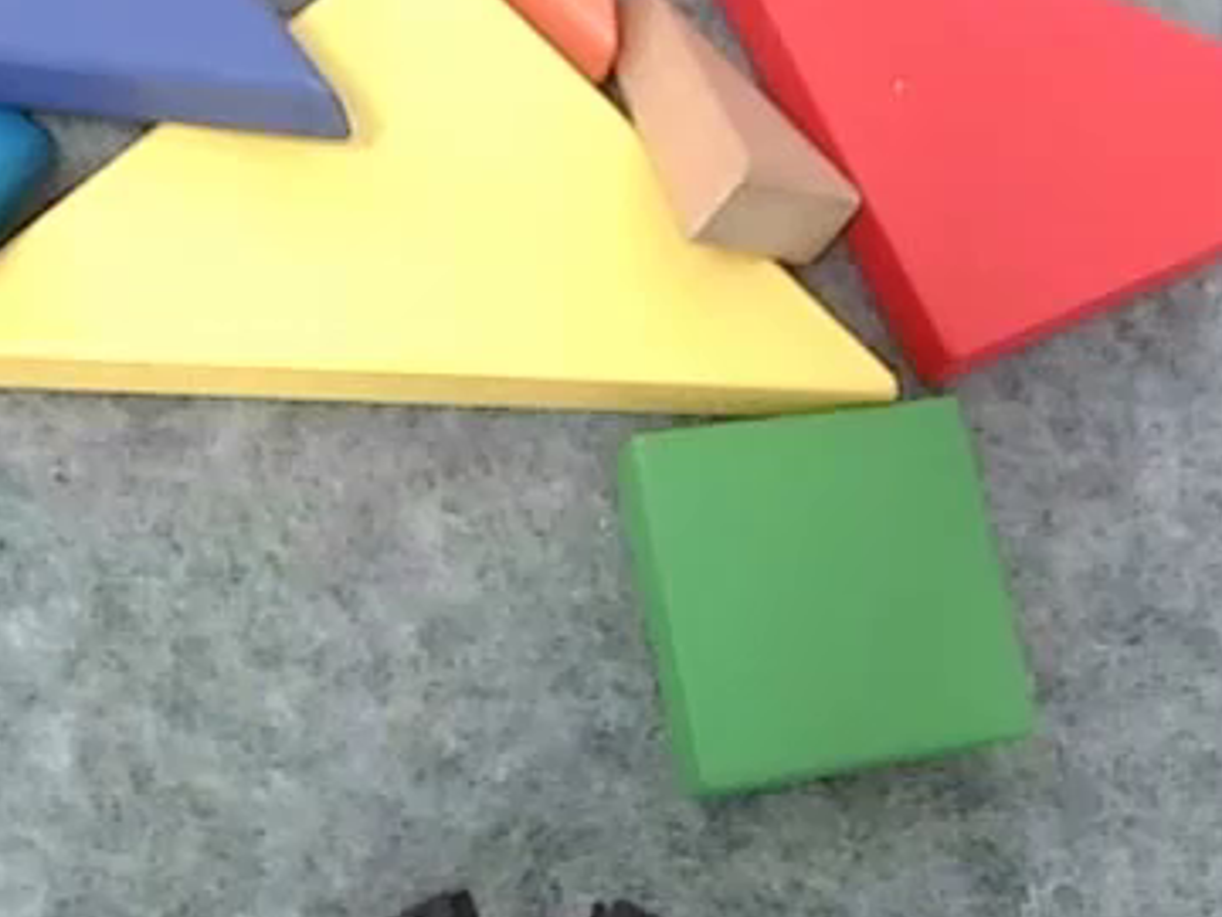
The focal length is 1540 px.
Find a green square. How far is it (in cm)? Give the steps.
Pixel: (826, 589)
Endpoints: (787, 417), (861, 769)
Size in the image = √((861 − 787)² + (769 − 417)²) = 360 px
Actual size ≈ 3.7 cm
Depth = focal length × actual size / size in the image = 1540 × 3.7 / 360 = 15.8 cm
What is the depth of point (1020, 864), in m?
0.165
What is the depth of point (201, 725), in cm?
14.8
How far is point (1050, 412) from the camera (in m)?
0.176
